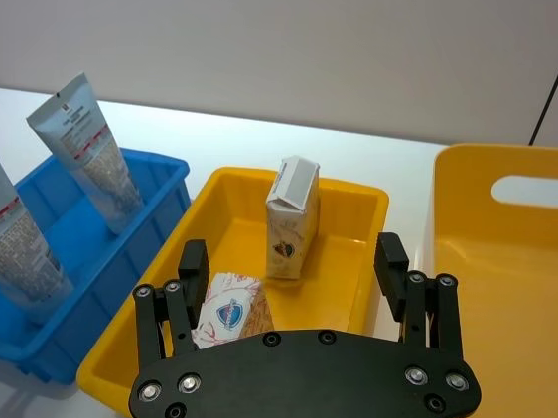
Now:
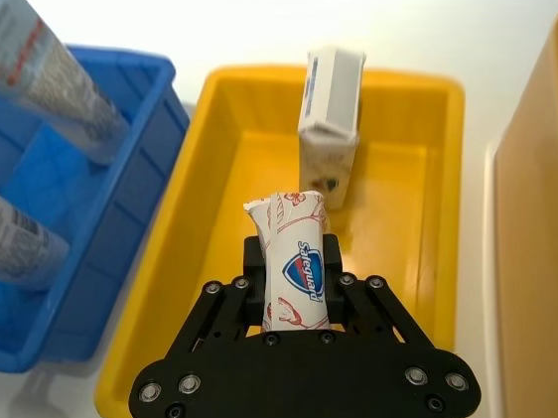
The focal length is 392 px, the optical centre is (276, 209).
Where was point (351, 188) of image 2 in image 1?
[308, 263]
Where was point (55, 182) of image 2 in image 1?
[76, 244]
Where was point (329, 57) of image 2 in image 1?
[294, 161]
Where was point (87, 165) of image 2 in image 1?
[106, 233]
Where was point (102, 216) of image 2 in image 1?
[115, 257]
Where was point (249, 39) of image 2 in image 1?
[248, 160]
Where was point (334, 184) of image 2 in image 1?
[290, 250]
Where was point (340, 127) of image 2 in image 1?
[295, 202]
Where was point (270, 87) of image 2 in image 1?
[255, 185]
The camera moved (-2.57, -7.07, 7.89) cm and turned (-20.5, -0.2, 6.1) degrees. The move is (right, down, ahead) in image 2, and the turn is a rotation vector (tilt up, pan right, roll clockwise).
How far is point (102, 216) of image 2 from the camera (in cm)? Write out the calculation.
Match in image 1: (115, 257)
Lens distortion: small
With the camera's turn undone = (115, 257) rotated by (20.5, 0.2, -6.1) degrees = (113, 132)
Disparity in y = 132 − 216 = -84 px
Pixels from centre = 132 − 209 = -77 px
Depth = (focal length × move down − pixels from centre × move ahead) ÷ disparity = (392 × (-7.07) − (-77) × 7.89) ÷ (-84) = (-2771.44 − (-607.53)) ÷ (-84) = -2163.91 ÷ (-84) = 25.8 cm
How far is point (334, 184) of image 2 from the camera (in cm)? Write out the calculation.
Match in image 1: (290, 250)
Lens distortion: small
With the camera's turn undone = (290, 250) rotated by (20.5, 0.2, -6.1) degrees = (289, 106)
Disparity in y = 106 − 184 = -78 px
Pixels from centre = 106 − 209 = -103 px
Depth = (focal length × move down − pixels from centre × move ahead) ÷ disparity = (392 × (-7.07) − (-103) × 7.89) ÷ (-78) = (-2771.44 − (-812.67)) ÷ (-78) = -1958.77 ÷ (-78) = 25.1 cm
